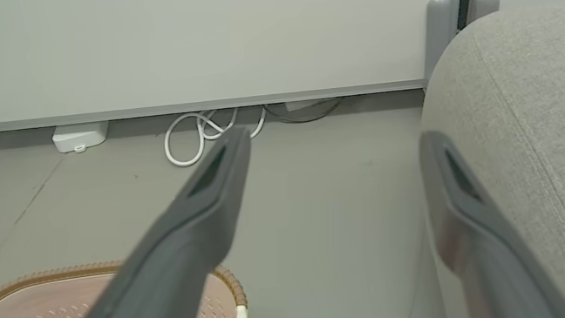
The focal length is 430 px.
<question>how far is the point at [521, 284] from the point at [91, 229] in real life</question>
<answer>0.759 m</answer>
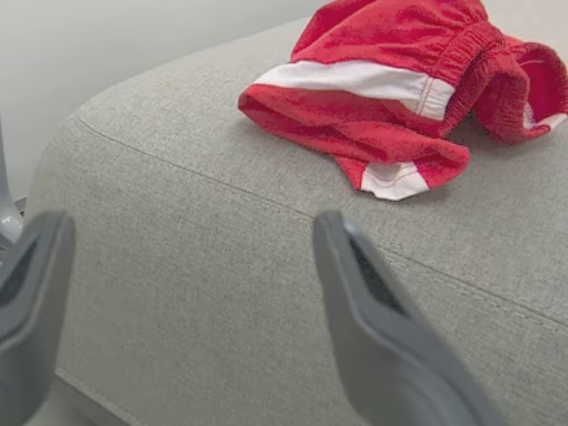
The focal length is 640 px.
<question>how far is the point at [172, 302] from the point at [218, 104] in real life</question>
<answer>0.147 m</answer>
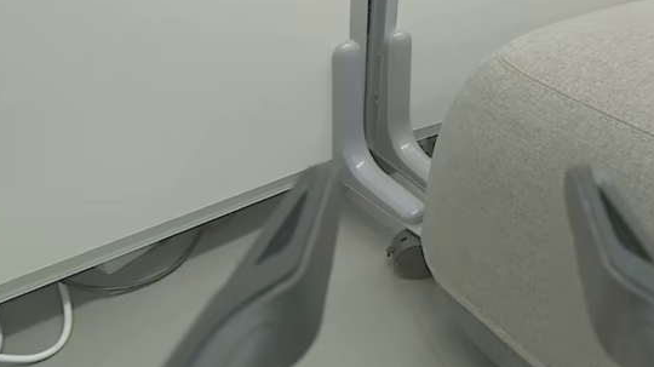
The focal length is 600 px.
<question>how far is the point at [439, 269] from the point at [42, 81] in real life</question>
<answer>0.375 m</answer>
